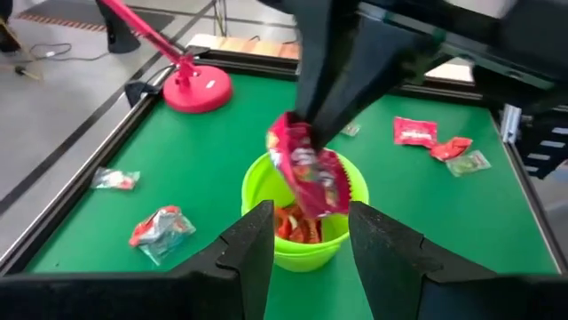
> So is the lime-green bowl located at column 264, row 187 left of the fingers, or right of them?
left
> Check whether the red candy packet located at column 312, row 172 sits less than 90 mm away from the jaw tips.
Yes
